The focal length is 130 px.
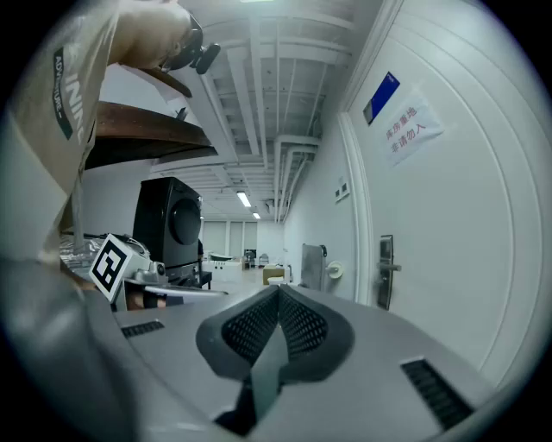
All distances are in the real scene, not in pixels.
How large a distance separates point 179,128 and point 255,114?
0.784 metres

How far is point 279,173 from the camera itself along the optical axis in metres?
2.090

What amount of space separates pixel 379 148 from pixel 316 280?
0.905 metres

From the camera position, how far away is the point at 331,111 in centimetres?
95.2

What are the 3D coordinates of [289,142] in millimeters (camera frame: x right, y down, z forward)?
(135, -974, 1478)

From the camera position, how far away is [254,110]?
3.674 feet

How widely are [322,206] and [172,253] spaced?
1.558m

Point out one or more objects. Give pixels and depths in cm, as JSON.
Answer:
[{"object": "lock plate", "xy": [385, 272], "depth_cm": 45.6}]

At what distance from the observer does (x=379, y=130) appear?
46.4 cm

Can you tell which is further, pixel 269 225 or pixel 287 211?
pixel 269 225

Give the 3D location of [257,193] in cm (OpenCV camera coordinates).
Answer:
(-53.4, -70.0, 326.0)

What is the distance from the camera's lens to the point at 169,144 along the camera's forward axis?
128.6 cm

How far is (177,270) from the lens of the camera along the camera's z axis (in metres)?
1.056

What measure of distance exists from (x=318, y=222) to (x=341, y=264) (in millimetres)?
655

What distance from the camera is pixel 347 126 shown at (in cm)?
72.6

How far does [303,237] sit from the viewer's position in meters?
2.149

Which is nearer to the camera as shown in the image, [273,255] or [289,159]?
[289,159]

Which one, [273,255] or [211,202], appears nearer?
[211,202]
